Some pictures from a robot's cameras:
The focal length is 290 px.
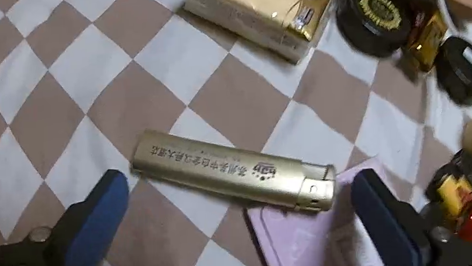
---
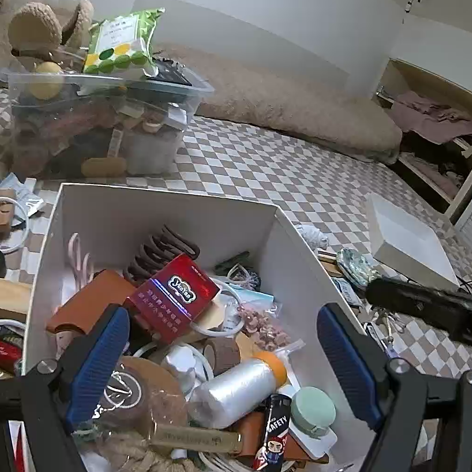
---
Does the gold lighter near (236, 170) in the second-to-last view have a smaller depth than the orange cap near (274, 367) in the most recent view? yes
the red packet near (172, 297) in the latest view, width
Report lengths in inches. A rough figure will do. 2
